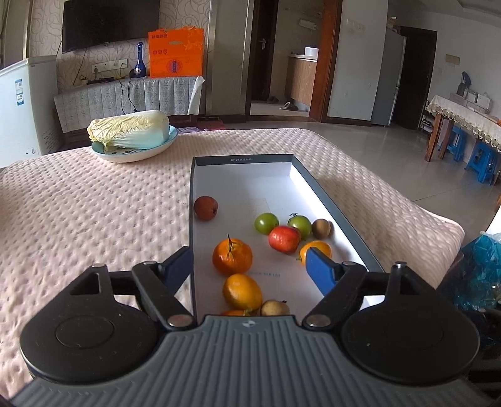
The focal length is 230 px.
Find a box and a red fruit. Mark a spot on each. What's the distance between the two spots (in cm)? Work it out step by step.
Box: at (176, 51), depth ≈ 137.3 cm
Red fruit: at (284, 239), depth ≈ 24.1 cm
Offset across the image ≈ 120.9 cm
Depth offset = 137.3 - 24.1 = 113.2 cm
Total distance = √(offset across the image² + depth offset²) = √(120.9² + 113.2²) = 165.6 cm
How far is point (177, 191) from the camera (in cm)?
35.2
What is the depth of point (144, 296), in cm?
6.7
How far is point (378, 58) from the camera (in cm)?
226.8
